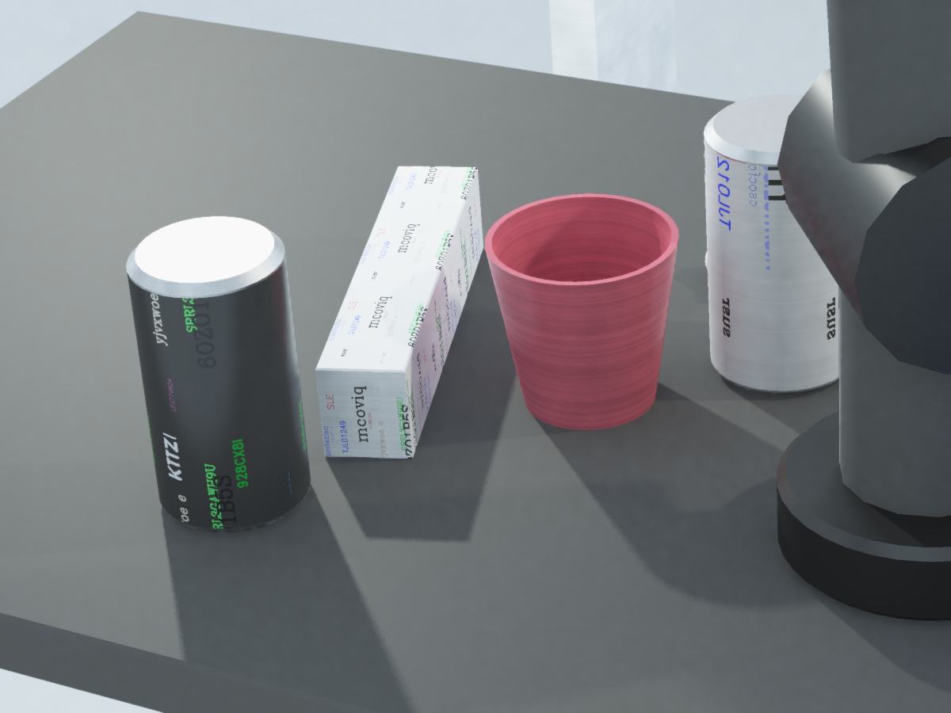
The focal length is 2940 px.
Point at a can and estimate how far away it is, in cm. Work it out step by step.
Location: (219, 373)
Endpoints: (200, 218), (239, 531)
Span in the image = sqrt((239 - 200)^2 + (531 - 218)^2) = 315 px
Physical span ≈ 13.4 cm
Depth = focal length * physical span / span in the image = 2940 * 13.4 / 315 = 125.1 cm
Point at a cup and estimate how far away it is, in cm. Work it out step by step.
Location: (585, 326)
Endpoints: (555, 426), (588, 194)
Span in the image = sqrt((588 - 555)^2 + (426 - 194)^2) = 234 px
Physical span ≈ 10.7 cm
Depth = focal length * physical span / span in the image = 2940 * 10.7 / 234 = 134.4 cm
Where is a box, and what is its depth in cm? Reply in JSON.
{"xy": [400, 314], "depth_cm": 131.6}
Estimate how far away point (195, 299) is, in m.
1.193
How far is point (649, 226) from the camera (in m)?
1.316
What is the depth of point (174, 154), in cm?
158.0
